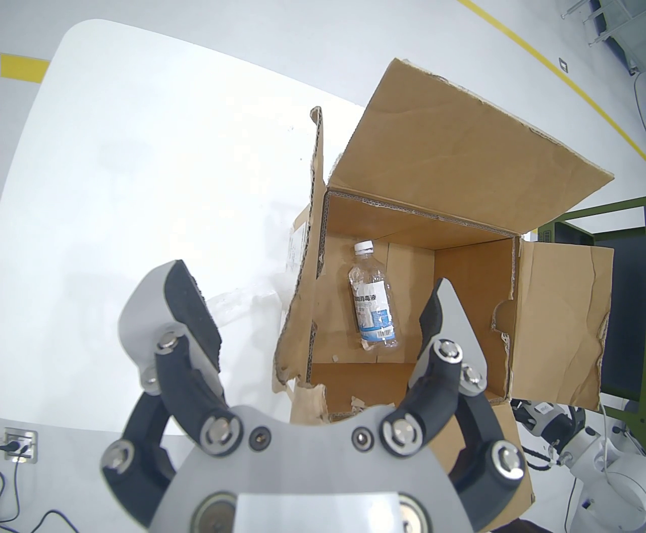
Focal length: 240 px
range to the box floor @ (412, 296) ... 0.465 m
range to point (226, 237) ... 0.369 m
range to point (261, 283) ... 0.380 m
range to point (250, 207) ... 0.383 m
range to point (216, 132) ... 0.371 m
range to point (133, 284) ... 0.328 m
